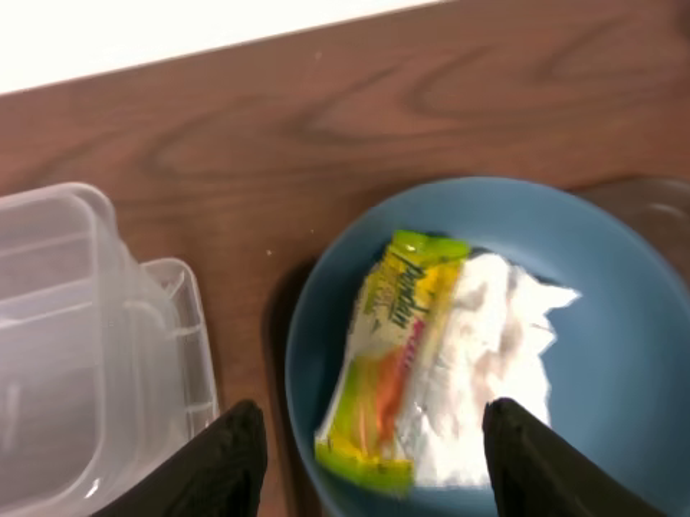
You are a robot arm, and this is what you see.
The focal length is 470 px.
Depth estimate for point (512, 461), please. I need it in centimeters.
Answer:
Approx. 7.7 cm.
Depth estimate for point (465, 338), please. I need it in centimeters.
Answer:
Approx. 23.7 cm.
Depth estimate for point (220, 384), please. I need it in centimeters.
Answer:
Approx. 26.8 cm.
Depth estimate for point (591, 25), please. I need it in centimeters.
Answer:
Approx. 37.5 cm.
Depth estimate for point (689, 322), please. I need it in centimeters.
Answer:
Approx. 20.8 cm.
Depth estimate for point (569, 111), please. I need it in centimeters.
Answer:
Approx. 33.8 cm.
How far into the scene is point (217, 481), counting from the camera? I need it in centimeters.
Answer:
Approx. 7.2 cm.
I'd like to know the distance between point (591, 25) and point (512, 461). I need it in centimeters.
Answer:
Approx. 41.6 cm.
